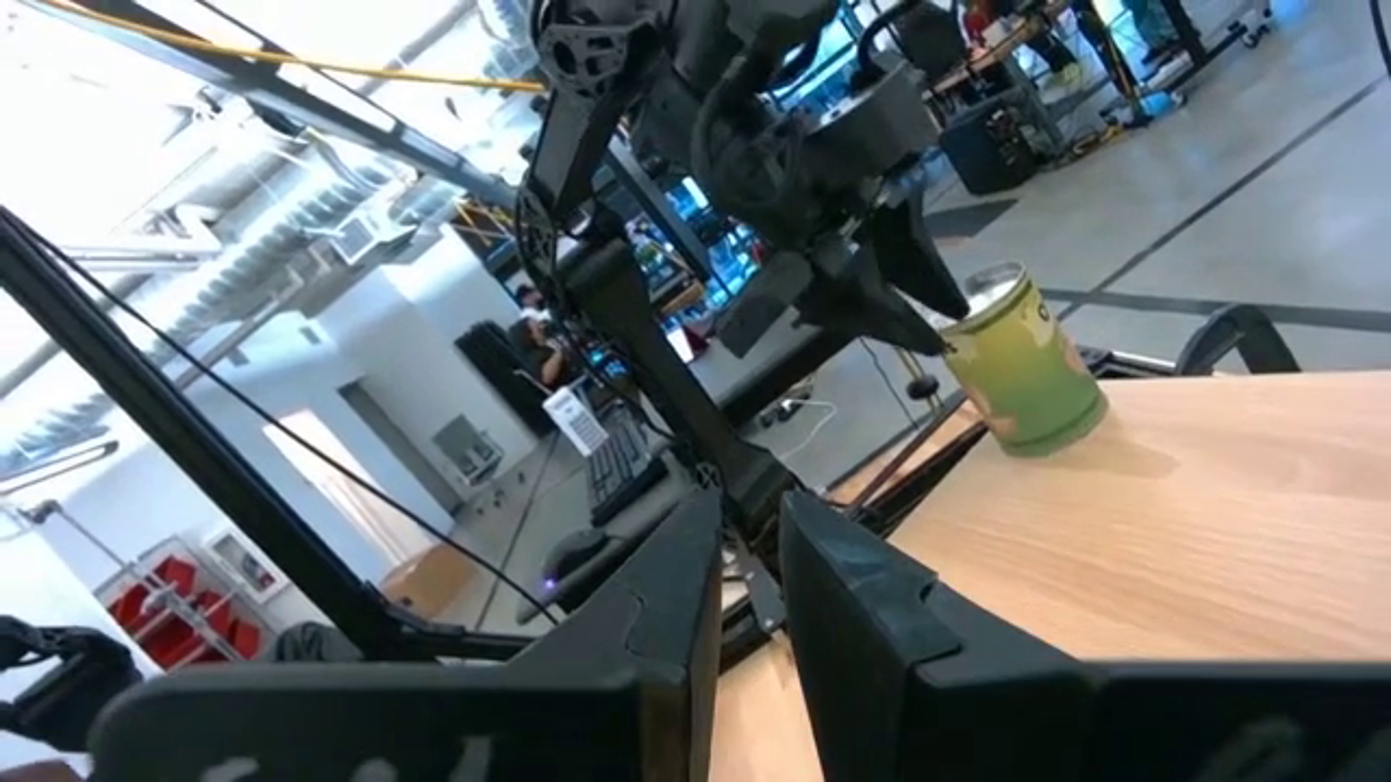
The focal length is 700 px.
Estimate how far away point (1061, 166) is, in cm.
446.2
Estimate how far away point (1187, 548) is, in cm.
29.5
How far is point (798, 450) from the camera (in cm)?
329.1
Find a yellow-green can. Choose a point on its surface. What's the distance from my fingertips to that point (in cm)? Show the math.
Where the fingertips would meet: pixel (758, 514), depth: about 10.9 cm
Yellow-green can: pixel (1022, 357), depth: about 40.3 cm
Forward = object depth - fingertip depth = 40.3 - 10.9 = 29.4 cm
Right of the fingertips: about 18.1 cm
Down from the fingertips: about -4.0 cm
Distance = sqrt(forward^2 + right^2 + down^2) = sqrt(29.4^2 + 18.1^2 + (-4.0)^2) = 34.8 cm
